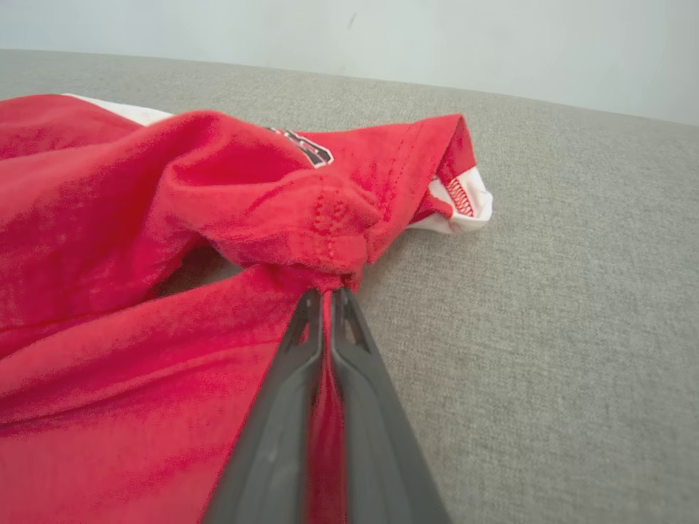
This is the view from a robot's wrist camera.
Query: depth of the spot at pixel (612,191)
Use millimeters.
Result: Depth: 194 millimeters.
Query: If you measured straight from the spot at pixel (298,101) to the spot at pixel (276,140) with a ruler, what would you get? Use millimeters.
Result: My estimate is 145 millimeters.
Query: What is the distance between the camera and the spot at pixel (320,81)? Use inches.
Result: Its depth is about 11.5 inches.
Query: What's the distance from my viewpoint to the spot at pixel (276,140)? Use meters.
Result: It's 0.131 meters away.
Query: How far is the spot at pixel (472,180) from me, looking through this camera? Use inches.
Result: The depth is 6.3 inches.
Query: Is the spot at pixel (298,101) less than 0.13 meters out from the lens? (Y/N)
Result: N.
